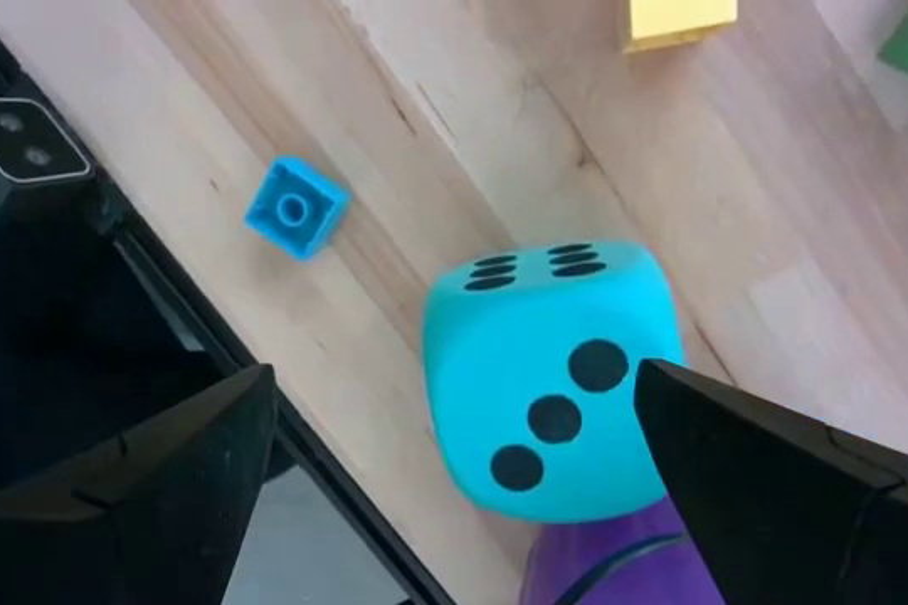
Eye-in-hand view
in terms of distance from the camera, is the small blue block at <295, 212> farther or closer than the teal die?
A) farther
B) closer
A) farther
From the camera's view, to reach the small blue block at <295, 212>, which way must the teal die travel horizontally?
A) right
B) left
B) left
The small blue block at <295, 212> stays where it is. Does the purple cup need to be moved left or right to reach it?
A) left
B) right
A) left
Against the small blue block at <295, 212>, is the purple cup nearer to or farther from the camera? Select closer or farther.
A) farther
B) closer
B) closer
Toward the teal die in the image: is the purple cup moved up or down?
A) down
B) up
B) up
Is the small blue block at <295, 212> down or up from the teal die, going by the image?
A) up
B) down
A) up
